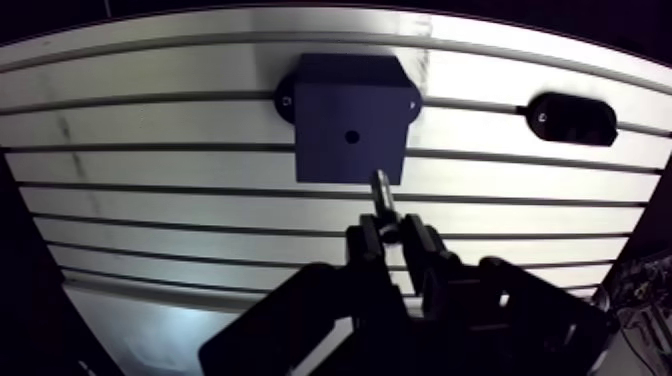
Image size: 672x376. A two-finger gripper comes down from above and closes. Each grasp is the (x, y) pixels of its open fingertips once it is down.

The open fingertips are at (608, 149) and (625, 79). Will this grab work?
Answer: No

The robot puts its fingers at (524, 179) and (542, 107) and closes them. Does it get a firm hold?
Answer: No

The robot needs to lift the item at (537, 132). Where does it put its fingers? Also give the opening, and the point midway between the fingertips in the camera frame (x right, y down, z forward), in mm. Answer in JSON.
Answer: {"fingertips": [[567, 153], [585, 79]], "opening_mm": 76, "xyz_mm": [234, -68, 291]}

